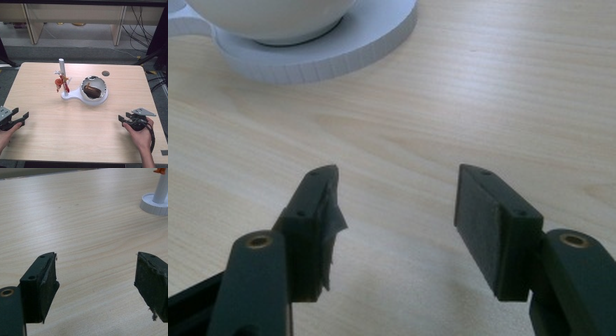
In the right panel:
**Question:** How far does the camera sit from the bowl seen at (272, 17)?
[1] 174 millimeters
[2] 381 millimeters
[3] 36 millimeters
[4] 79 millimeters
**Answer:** 1

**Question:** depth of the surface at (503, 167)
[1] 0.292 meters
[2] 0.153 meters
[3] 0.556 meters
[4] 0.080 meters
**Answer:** 2

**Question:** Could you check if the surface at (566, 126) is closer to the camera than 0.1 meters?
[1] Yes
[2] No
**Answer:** 2

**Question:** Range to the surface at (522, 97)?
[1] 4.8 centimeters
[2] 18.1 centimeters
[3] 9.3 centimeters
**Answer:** 2

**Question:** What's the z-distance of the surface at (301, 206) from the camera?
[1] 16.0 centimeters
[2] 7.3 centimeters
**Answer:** 2

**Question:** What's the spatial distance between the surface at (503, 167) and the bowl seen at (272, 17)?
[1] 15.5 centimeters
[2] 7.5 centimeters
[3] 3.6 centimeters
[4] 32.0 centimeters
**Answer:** 1

